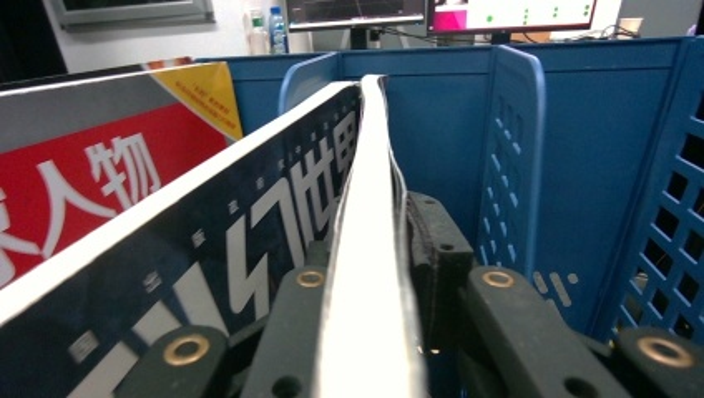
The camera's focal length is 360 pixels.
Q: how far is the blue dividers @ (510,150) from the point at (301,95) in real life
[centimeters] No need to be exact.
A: 8 centimeters.
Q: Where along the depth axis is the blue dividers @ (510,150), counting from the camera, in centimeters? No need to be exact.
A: 14 centimeters.
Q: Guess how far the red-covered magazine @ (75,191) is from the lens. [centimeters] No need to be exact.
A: 13 centimeters.
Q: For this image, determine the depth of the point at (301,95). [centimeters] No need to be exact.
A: 13 centimeters.
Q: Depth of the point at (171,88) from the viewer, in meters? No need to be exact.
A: 0.18 meters.
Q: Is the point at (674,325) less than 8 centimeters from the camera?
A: No.
